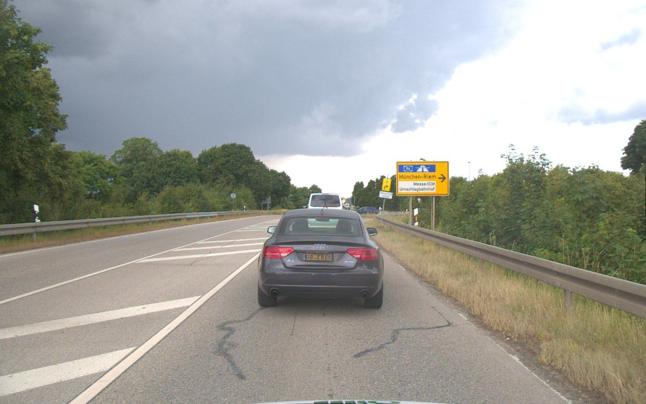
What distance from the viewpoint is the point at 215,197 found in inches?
2385

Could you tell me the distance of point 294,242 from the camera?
703 centimetres

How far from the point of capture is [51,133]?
2705 cm

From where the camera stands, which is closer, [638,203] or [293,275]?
[293,275]

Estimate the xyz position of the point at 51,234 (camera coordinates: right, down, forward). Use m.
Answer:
(-11.17, 1.39, 21.96)

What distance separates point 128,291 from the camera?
9.08 m

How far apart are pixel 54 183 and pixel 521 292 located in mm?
23052

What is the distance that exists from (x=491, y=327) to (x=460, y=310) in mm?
1053

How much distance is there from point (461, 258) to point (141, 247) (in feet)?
34.7

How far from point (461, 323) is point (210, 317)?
3269 millimetres

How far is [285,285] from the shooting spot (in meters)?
6.92

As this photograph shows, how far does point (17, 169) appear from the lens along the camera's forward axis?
938 inches

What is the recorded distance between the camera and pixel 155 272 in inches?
453

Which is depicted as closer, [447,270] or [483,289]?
[483,289]

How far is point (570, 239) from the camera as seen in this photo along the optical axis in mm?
11586

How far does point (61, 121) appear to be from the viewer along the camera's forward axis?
28337 mm

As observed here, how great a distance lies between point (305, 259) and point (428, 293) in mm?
2981

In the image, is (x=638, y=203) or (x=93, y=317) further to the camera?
(x=638, y=203)

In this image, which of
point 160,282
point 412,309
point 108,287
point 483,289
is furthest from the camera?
point 160,282

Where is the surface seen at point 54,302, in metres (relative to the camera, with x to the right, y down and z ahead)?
(-4.05, 1.46, 8.02)

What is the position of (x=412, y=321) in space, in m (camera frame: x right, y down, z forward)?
(1.08, 1.50, 6.98)

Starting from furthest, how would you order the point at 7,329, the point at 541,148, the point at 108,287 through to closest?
the point at 541,148 > the point at 108,287 > the point at 7,329

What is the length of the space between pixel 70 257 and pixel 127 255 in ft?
4.71
